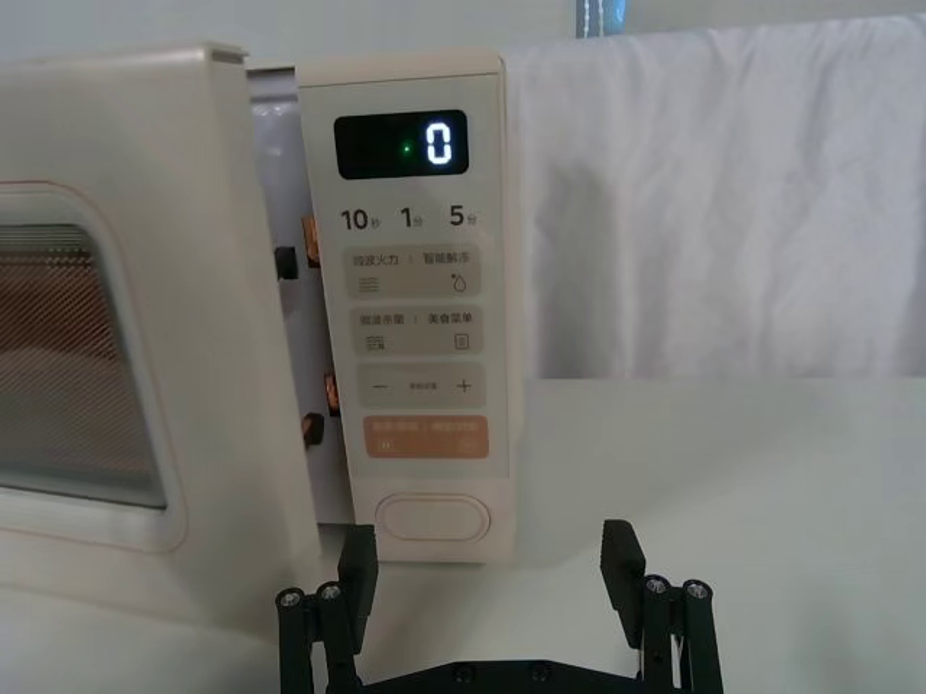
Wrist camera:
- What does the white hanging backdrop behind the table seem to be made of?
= It seems to be made of fabric.
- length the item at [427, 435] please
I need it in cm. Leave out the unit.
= 5.9
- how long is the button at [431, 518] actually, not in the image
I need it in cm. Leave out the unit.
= 5.8
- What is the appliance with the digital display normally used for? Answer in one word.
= Heating
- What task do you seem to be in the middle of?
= You can see a microwave with its door ajar in front of my open gripper, so I seem to be opening or closing the microwave.
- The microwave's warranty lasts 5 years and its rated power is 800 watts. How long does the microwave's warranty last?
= The microwave's warranty lasts 5 years.
